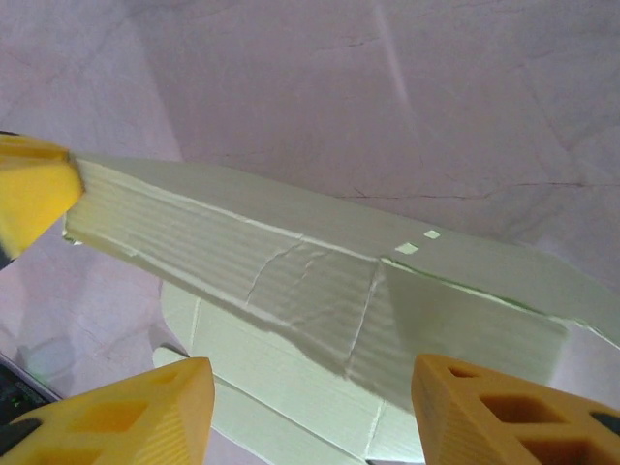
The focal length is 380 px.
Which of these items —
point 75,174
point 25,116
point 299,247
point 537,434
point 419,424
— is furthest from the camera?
point 25,116

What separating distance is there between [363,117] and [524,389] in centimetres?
16.0

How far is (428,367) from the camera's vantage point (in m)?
0.08

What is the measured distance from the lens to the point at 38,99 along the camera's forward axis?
339mm

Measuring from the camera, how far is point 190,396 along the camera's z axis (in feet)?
0.26

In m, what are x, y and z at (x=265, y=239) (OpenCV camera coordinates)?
(-0.012, 0.002, 0.119)

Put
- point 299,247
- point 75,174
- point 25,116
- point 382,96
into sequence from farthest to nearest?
1. point 25,116
2. point 382,96
3. point 75,174
4. point 299,247

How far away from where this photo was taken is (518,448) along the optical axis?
5.5 centimetres

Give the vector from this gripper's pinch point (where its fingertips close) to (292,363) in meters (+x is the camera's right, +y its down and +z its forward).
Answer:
(-0.010, 0.046, 0.145)

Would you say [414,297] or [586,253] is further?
[586,253]

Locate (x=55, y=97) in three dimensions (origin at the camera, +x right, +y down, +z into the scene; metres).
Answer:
(-0.217, -0.119, 0.327)

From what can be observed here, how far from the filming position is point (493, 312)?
0.292 ft

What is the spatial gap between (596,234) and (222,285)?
15.5 cm

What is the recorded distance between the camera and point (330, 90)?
0.21 meters

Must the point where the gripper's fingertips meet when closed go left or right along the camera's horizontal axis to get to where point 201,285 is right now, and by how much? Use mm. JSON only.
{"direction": "left", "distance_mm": 38}

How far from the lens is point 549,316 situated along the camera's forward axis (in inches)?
3.33

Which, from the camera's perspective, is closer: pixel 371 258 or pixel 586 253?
pixel 371 258

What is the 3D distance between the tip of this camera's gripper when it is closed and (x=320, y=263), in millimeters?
32

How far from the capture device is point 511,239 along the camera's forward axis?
6.88 inches

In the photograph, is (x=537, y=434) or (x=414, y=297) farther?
(x=414, y=297)

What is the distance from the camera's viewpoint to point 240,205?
0.440ft

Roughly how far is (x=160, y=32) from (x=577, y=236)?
280mm

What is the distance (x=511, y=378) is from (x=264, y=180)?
16.9 centimetres

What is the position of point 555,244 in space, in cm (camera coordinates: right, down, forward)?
(11.1, 0.5, 16.7)

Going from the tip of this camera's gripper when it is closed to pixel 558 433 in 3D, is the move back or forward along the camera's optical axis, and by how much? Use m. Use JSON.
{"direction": "back", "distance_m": 0.035}

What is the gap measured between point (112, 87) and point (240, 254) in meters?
0.24

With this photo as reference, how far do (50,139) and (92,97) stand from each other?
70 millimetres
